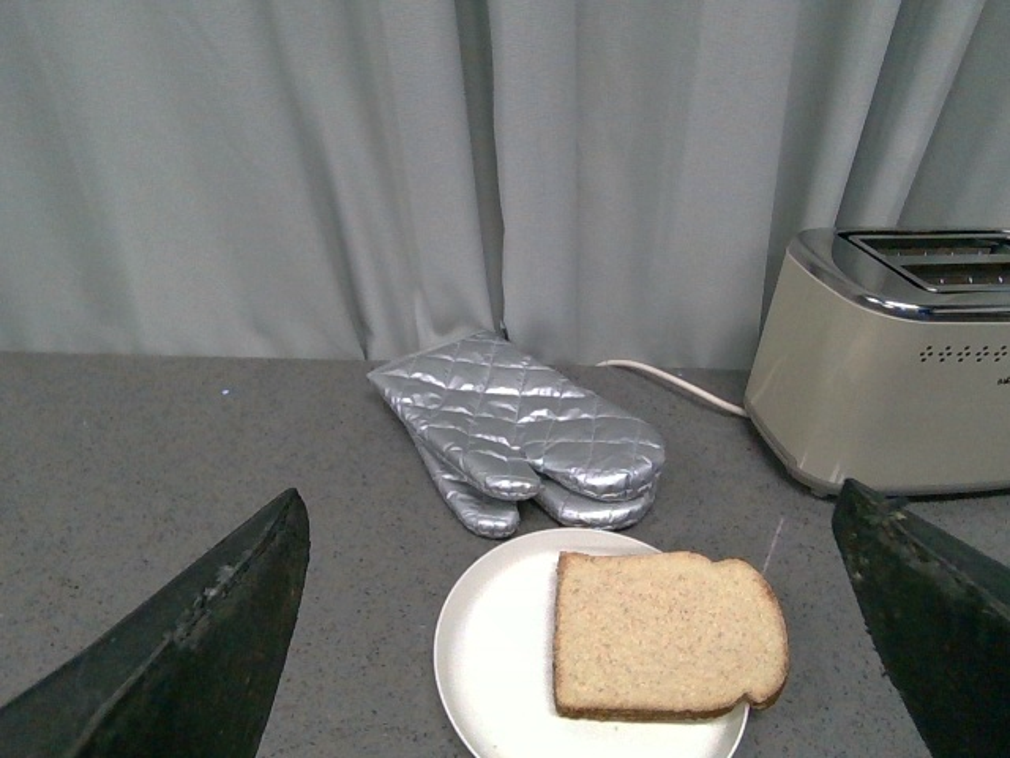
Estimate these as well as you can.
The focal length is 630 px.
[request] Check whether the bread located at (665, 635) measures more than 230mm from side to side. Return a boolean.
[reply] false
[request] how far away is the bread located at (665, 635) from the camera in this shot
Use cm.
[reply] 38.7cm
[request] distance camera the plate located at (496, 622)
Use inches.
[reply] 16.2in
